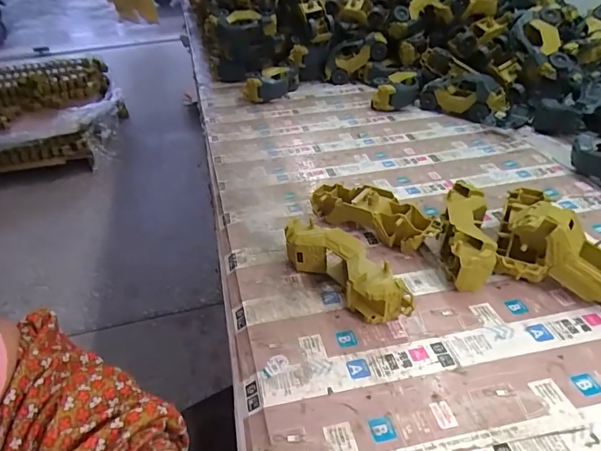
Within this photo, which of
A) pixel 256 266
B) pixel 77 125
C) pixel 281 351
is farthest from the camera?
pixel 77 125

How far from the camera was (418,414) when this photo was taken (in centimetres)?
36.0

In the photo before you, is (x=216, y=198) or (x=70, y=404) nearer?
(x=70, y=404)

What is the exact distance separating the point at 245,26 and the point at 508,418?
3.532 feet

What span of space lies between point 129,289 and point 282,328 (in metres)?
1.317

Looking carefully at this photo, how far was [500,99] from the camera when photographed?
852 mm

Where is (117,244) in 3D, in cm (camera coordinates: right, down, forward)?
(-89.6, 9.5, 194.5)

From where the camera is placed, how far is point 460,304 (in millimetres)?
463

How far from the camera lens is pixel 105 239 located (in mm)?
1974

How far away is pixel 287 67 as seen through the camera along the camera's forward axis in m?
1.083

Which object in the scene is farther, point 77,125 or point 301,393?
point 77,125

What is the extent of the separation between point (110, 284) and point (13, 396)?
1454 millimetres

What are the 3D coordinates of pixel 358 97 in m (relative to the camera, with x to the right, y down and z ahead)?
(0.145, -0.324, 1.041)

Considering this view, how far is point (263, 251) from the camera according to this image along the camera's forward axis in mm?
550

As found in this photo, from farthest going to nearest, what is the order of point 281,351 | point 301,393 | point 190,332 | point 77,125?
point 77,125 → point 190,332 → point 281,351 → point 301,393

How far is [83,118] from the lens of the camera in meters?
2.459

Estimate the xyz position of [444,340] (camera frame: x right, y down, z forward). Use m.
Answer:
(0.145, 0.117, 0.423)

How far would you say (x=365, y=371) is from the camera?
0.396 meters

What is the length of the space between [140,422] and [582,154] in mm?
719

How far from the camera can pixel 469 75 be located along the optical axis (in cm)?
87.9

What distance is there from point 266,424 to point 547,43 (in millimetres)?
899

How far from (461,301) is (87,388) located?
381mm

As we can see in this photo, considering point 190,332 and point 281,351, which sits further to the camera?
point 190,332
